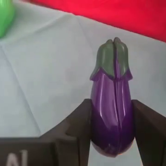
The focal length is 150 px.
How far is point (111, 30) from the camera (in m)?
0.234
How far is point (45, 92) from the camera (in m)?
0.202
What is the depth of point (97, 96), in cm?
9.5
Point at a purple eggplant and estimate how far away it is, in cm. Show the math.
Location: (113, 104)
Opposite edges: (110, 39), (113, 157)
Apparent span = √((113 - 110)² + (157 - 39)²) = 118 px
Actual span ≈ 7.7 cm
Distance = focal length × actual span / apparent span = 150 × 7.7 / 118 = 9.8 cm
